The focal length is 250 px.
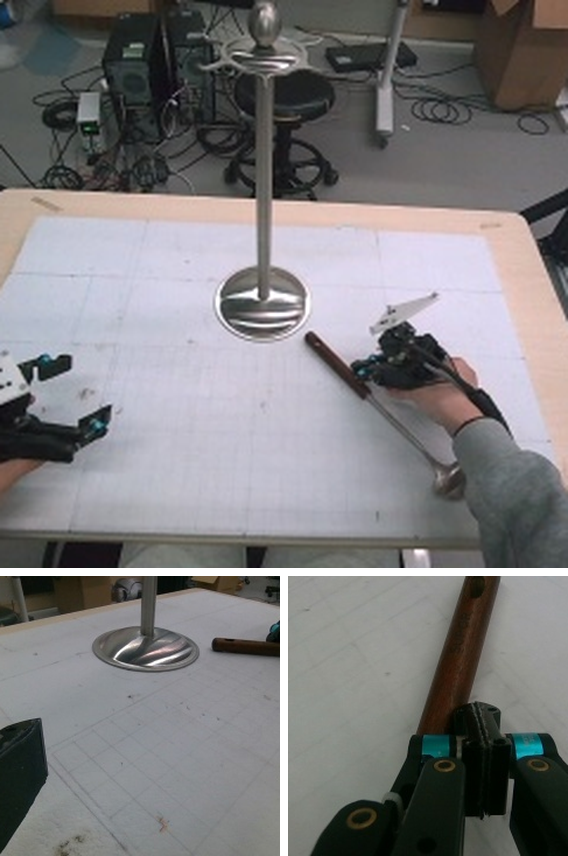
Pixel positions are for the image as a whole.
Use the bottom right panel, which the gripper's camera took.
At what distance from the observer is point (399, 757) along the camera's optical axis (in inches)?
4.45

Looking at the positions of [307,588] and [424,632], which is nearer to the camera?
[424,632]

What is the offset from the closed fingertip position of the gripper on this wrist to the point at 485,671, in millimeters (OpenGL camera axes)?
(10, 28, -8)

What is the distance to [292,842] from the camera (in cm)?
11.0

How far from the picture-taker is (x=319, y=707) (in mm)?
129

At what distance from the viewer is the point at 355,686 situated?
129mm

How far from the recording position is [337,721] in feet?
0.408

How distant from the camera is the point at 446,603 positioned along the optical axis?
0.447 ft

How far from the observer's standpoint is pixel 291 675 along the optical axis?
0.452ft

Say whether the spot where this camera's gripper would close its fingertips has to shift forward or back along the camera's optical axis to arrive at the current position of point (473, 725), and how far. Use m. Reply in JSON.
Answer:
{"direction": "back", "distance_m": 0.030}

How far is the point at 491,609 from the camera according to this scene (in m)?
0.101

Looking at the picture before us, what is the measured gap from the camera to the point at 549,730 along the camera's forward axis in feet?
0.345

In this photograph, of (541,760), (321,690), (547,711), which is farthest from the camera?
(321,690)

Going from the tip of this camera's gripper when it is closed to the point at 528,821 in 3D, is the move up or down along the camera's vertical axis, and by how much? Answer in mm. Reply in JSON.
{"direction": "down", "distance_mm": 20}

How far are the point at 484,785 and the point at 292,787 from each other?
0.292 feet

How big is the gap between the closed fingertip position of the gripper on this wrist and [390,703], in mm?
39

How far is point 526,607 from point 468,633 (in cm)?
5.6

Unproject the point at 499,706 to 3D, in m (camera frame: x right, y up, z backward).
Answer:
(0.033, 0.004, -0.113)

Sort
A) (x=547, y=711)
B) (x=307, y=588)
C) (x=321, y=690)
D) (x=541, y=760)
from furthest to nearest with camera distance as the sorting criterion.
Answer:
1. (x=307, y=588)
2. (x=321, y=690)
3. (x=547, y=711)
4. (x=541, y=760)

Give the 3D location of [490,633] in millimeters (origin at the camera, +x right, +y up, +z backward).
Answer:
(32, 42, -126)

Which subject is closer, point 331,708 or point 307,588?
point 331,708

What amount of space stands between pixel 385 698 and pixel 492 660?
55mm

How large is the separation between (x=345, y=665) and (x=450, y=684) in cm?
6.8

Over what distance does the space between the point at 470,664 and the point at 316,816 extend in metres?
0.090

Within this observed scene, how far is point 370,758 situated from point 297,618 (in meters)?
0.096

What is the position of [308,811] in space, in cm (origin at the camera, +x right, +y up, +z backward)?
(-5.1, -4.1, -11.3)

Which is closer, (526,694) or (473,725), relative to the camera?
(473,725)
